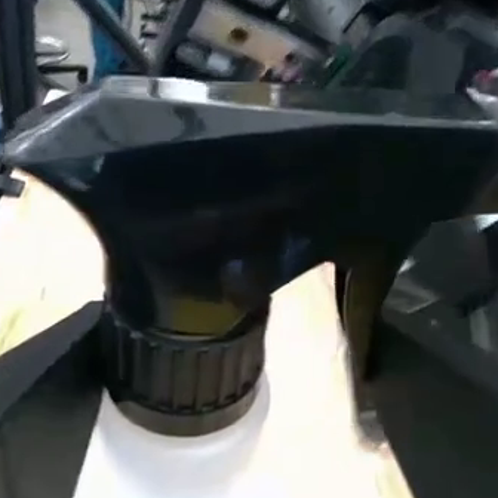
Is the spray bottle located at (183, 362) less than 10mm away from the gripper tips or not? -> No
